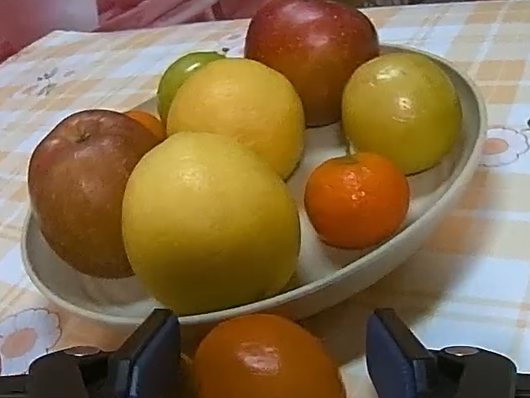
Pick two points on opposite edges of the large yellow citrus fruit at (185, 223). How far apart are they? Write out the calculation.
True size ≈ 5.6 cm
Opposite edges: (122, 234), (295, 205)
Size in the image = sqrt((295 - 122)^2 + (234 - 205)^2) = 175 px
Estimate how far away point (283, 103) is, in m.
0.238
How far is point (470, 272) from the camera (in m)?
0.195
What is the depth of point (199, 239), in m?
0.180
